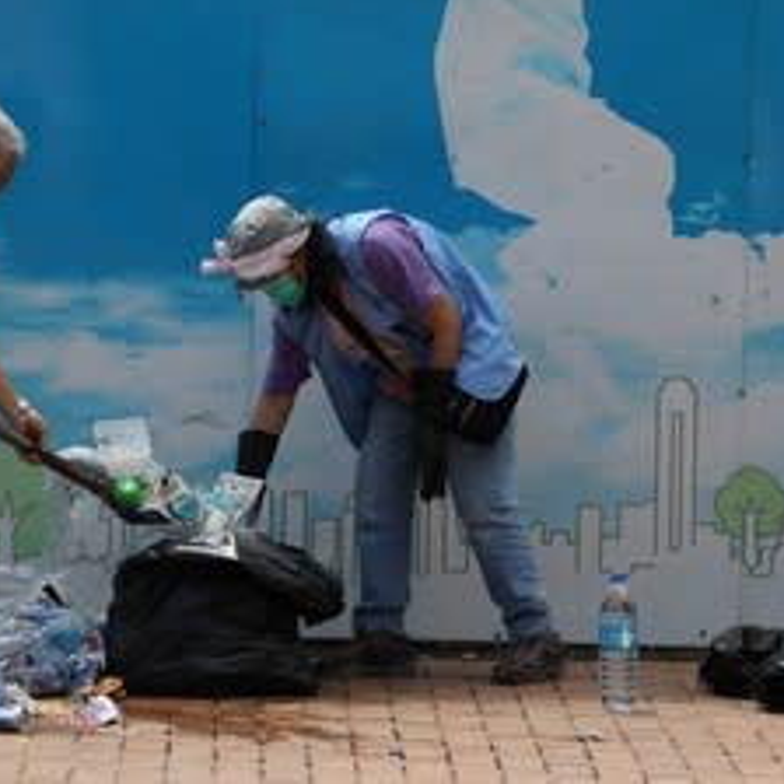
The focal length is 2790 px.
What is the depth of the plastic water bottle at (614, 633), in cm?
799.2
